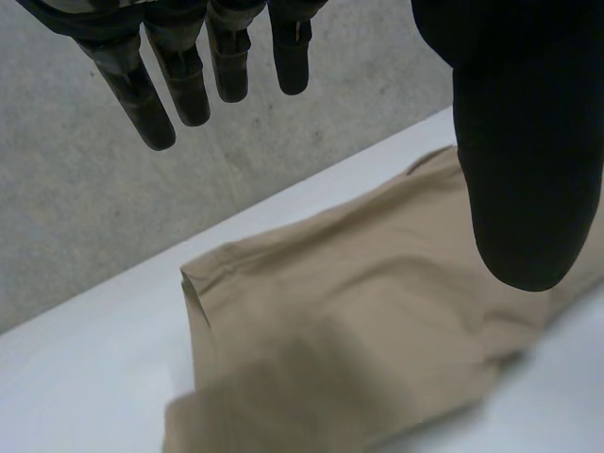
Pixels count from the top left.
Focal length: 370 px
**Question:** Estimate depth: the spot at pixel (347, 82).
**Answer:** roughly 804 mm

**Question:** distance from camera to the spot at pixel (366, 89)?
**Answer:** roughly 828 mm

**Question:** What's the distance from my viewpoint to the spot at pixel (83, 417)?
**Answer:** roughly 322 mm

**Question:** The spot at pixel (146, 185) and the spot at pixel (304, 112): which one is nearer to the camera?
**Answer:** the spot at pixel (146, 185)

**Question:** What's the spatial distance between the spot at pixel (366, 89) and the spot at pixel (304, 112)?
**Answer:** roughly 167 mm

